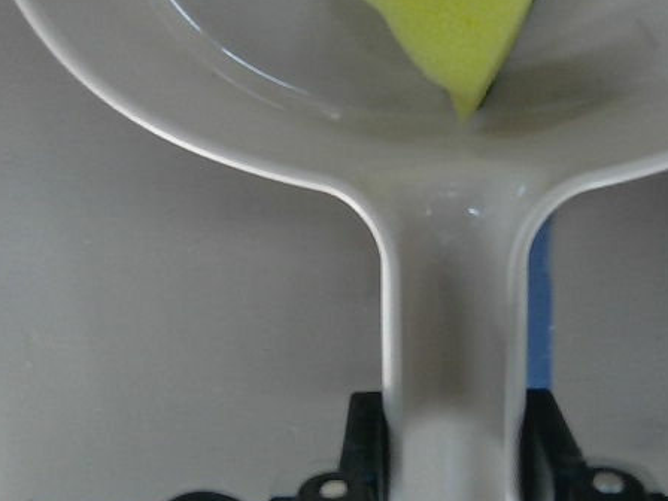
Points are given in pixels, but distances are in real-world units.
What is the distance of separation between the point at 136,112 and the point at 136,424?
0.16 m

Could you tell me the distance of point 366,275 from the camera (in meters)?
0.25

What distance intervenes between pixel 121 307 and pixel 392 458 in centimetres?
15.1

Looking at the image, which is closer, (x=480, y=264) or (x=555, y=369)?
(x=480, y=264)

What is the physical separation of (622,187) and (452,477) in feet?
0.42

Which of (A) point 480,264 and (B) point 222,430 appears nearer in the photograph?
(A) point 480,264

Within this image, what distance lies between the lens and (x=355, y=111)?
0.20 meters

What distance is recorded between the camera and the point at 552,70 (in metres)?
0.19

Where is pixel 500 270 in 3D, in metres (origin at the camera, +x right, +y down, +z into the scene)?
(0.036, 0.004, 0.147)

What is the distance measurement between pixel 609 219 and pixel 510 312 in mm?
103

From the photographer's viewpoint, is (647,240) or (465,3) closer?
(465,3)

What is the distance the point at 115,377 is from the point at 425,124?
6.42 inches

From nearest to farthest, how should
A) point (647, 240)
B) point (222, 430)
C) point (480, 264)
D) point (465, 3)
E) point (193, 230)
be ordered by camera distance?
point (480, 264) < point (465, 3) < point (647, 240) < point (193, 230) < point (222, 430)

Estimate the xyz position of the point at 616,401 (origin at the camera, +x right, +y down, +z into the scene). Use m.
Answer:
(0.104, 0.056, 0.248)

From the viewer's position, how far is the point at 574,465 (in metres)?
0.11

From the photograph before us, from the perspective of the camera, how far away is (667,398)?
0.24 meters

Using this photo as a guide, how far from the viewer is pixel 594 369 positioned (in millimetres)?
246

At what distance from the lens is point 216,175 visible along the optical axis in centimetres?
24.8

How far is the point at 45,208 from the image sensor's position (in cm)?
26.2

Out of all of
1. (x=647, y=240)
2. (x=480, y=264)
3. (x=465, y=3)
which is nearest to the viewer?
(x=480, y=264)

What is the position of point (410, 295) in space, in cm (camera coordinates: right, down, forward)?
(1.7, 1.0, 15.1)

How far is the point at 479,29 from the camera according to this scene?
0.584 feet

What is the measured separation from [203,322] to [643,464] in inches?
6.88
